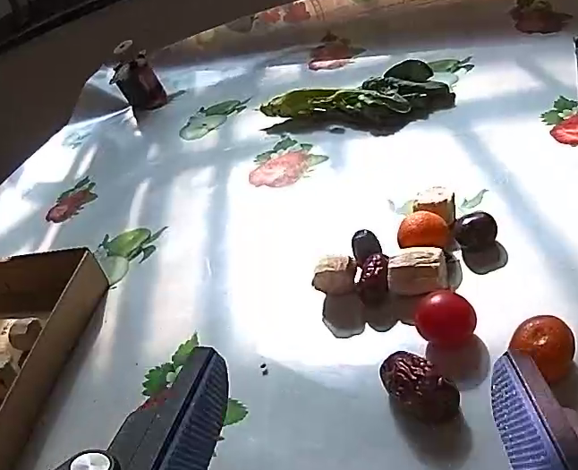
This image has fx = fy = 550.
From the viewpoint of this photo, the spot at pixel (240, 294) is 14.6 inches away.
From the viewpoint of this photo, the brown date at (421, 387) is 9.5 inches away.
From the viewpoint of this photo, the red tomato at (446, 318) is 10.6 inches away.
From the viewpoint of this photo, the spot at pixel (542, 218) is 13.0 inches away.
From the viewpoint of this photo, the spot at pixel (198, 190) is 20.1 inches away.
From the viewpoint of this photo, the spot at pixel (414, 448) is 9.5 inches away.
